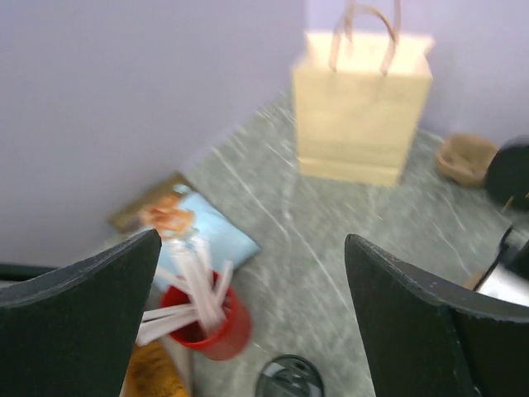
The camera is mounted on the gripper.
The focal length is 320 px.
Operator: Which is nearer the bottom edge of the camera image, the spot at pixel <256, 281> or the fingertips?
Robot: The spot at pixel <256, 281> is closer to the bottom edge than the fingertips.
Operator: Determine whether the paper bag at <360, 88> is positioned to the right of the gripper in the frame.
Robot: Yes.
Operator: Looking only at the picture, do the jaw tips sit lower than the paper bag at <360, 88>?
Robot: Yes.
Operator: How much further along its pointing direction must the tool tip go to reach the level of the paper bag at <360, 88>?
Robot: 38.1 centimeters along the approach axis.
